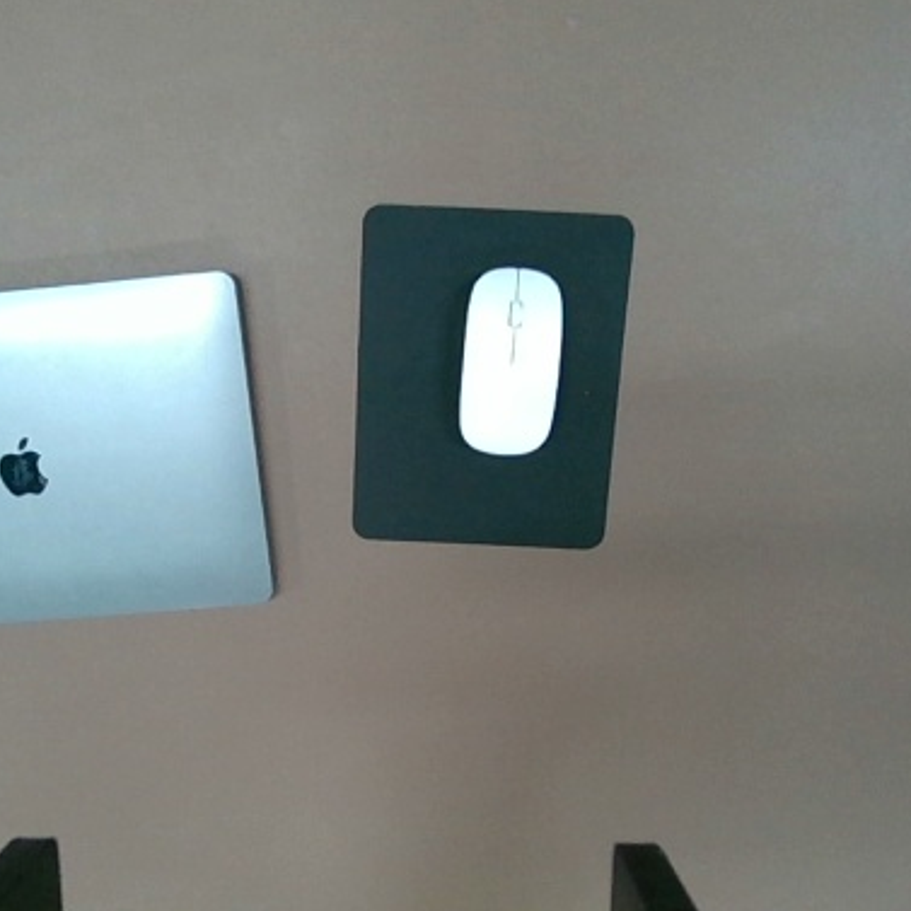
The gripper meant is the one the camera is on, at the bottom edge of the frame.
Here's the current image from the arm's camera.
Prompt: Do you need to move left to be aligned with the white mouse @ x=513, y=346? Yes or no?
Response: No

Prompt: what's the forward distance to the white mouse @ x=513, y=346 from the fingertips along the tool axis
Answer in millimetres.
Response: Looking down the gripper's axis, the fingertips are behind the white mouse @ x=513, y=346 by 411 mm.

